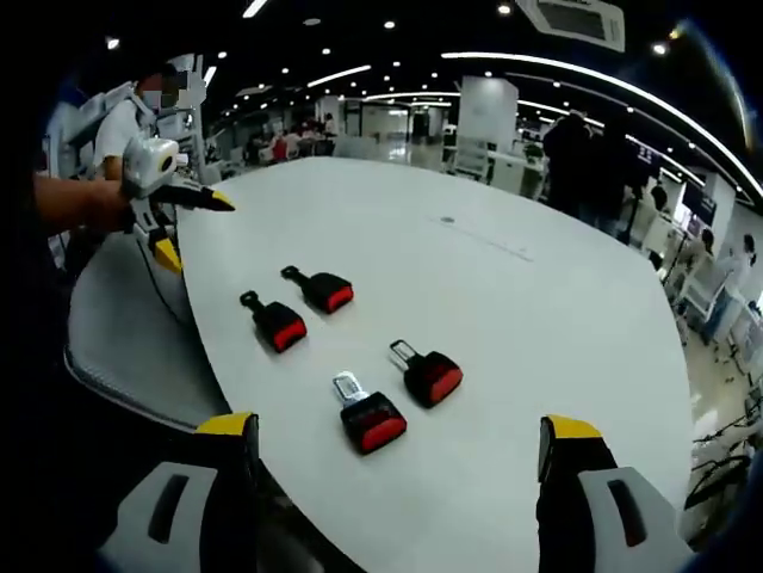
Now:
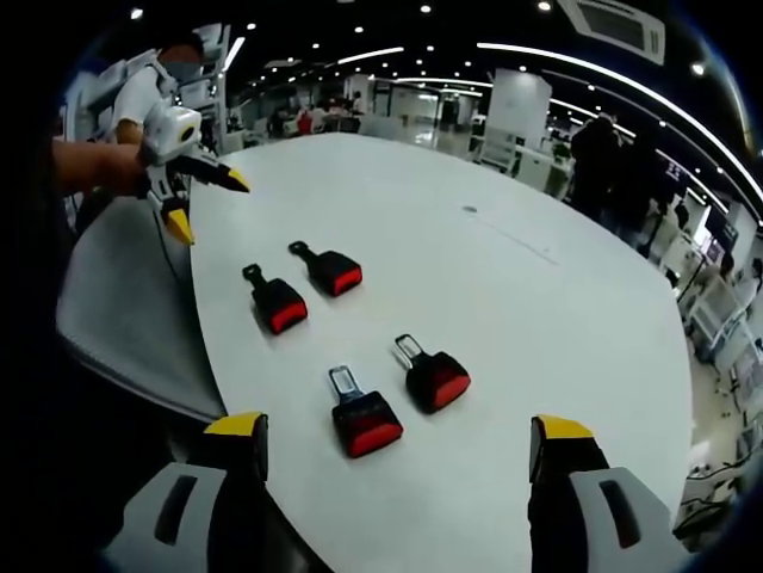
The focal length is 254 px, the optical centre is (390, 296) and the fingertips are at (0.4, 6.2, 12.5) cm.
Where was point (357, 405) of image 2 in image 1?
[363, 406]
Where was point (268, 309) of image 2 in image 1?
[269, 330]
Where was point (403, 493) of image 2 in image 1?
[414, 484]
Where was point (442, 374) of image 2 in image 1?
[436, 371]
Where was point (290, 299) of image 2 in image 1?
[288, 319]
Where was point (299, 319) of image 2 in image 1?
[300, 336]
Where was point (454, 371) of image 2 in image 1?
[447, 368]
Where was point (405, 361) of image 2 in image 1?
[401, 363]
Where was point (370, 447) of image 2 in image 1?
[378, 443]
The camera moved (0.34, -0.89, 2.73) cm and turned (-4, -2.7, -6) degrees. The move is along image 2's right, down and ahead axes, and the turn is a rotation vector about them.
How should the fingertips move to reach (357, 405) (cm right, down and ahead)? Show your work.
Same point in image 1: (363, 406)
Lens distortion: small
With the camera's turn undone = (363, 406) rotated by (4, 2.7, 6) degrees = (366, 382)
Parallax in y = 382 - 405 = -23 px
Pixels from centre = 382 - 296 = 86 px
Depth = (focal length · move down - pixels from centre · move ahead) / parallax = (254 · (-0.89) - 86 · 2.73) / (-23) = (-226.06 - 234.78) / (-23) = -460.84 / (-23) = 20.0 cm
Right of the camera ≈ -2.7 cm
Down from the camera ≈ 9.3 cm
From the fingertips = (right, down, depth) - fingertips = (-2.7, 9.3, 20.0) - (0.4, 6.2, 12.5) = (-3.1, 3.1, 7.5) cm
Is that point where the fingertips would close? no
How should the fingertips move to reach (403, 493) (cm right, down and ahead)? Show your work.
Same point in image 1: (414, 484)
Lens distortion: too large to triangulate
Depth by eye ≈ 16.6 cm
Right of the camera ≈ 1.1 cm
Down from the camera ≈ 16.6 cm
From the fingertips = (right, down, depth) - fingertips = (1.1, 16.6, 16.6) - (0.4, 6.2, 12.5) = (0.7, 10.4, 4.1) cm
Is that point where the fingertips would close? no
